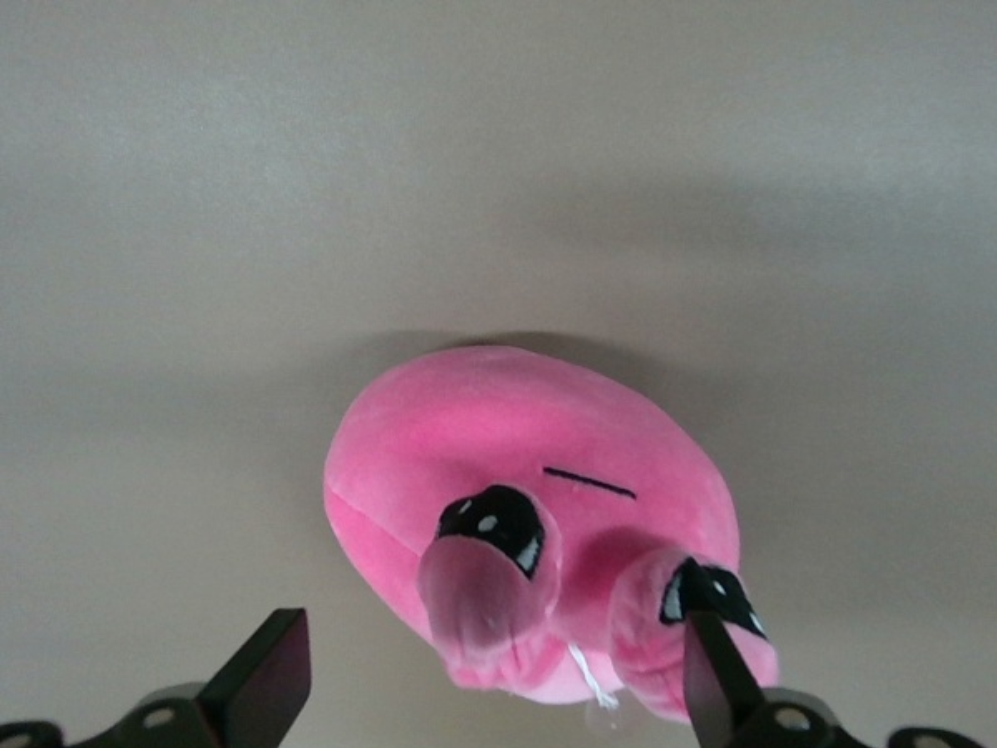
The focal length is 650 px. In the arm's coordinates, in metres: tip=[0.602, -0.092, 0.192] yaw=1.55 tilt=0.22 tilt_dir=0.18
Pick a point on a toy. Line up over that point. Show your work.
Toy: pixel (525, 507)
Spot straight below the gripper: (496, 635)
Gap right in the picture ≈ 0.010 m
Gap up in the picture ≈ 0.021 m
Picture right, in the arm's axes = (cos(yaw), sin(yaw)) = (cos(1.55), sin(1.55)) = (0.021, 1.000)
Picture up, in the arm's axes = (-sin(yaw), cos(yaw)) = (-1.000, 0.021)
Move = gap right × picture right + gap up × picture up = 0.010 × (0.021, 1.000) + 0.021 × (-1.000, 0.021) = (-0.021, 0.010) m
New position = tip + move = (0.602, -0.092) + (-0.021, 0.010) = (0.581, -0.082) m
Distance to move = √((-0.021)² + 0.010²) = 0.023 m
Lined up to begin with (within 0.02 m)? 0.023 ≥ 0.02, so no
